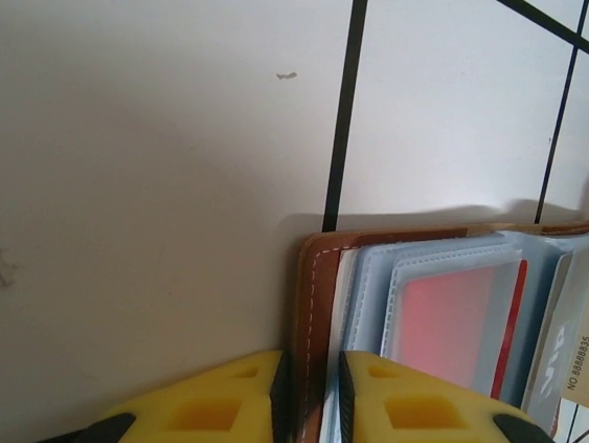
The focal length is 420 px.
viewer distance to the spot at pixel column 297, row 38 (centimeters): 7.8
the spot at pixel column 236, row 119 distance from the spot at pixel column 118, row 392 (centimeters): 5.2
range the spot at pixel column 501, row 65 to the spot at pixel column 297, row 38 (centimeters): 7.1
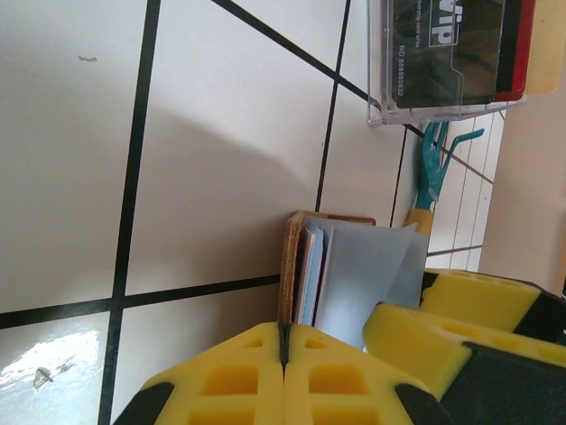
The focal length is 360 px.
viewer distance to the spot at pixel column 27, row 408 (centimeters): 9.0
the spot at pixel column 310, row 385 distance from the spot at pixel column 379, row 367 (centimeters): 1.5
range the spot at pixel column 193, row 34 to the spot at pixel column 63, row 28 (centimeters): 3.9
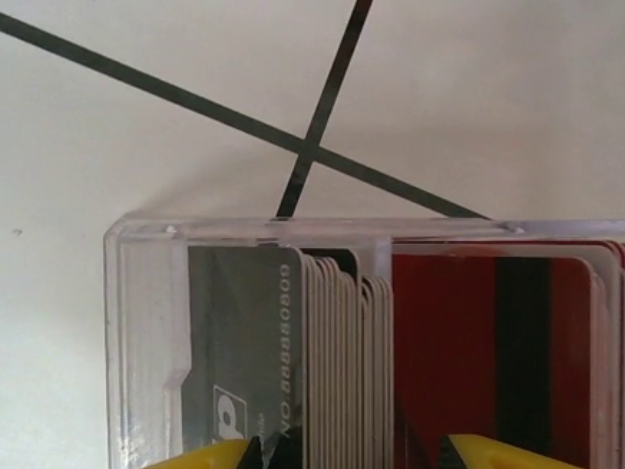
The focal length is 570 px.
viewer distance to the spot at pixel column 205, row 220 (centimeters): 13.8
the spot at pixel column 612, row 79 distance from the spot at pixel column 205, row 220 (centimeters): 12.0
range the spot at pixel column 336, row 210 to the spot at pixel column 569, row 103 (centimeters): 7.3
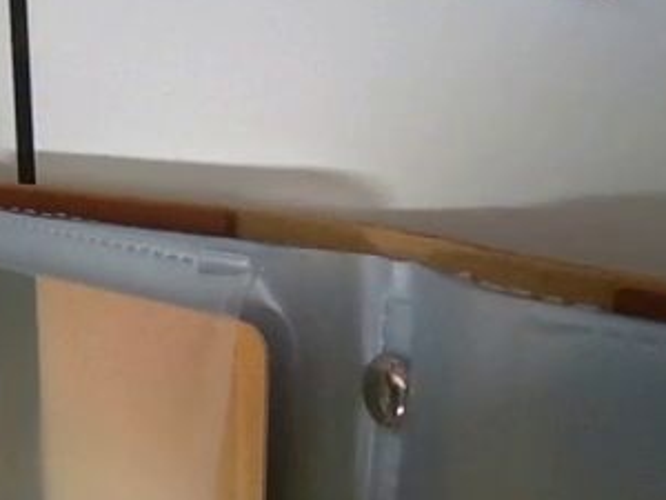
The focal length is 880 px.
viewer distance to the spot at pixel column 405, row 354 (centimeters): 8.2
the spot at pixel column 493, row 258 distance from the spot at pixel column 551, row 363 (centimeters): 1.1
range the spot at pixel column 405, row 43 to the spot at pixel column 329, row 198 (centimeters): 1.6
